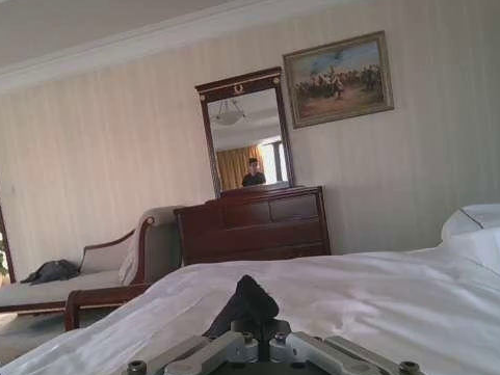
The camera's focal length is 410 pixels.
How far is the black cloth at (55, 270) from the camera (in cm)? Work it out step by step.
True span ≈ 43.1 cm
Edges: (29, 274), (76, 267)
Span in pixels = √((76 − 29)² + (274 − 267)²) = 48 px
Distance from the camera = focal length × true span ÷ span in pixels = 410 × 43.1 ÷ 48 = 368.1 cm
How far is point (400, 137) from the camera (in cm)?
322.3
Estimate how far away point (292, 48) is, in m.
3.336
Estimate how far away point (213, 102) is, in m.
3.496
